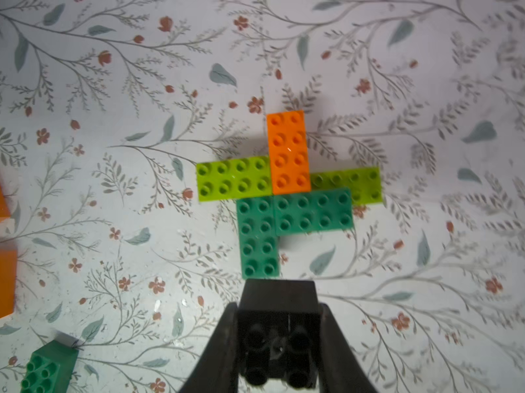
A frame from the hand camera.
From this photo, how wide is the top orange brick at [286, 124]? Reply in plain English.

Best guess: 3.2 cm.

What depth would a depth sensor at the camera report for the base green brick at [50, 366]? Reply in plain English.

Somewhere near 21.9 cm.

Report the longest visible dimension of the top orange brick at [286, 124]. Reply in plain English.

That's around 6.4 cm.

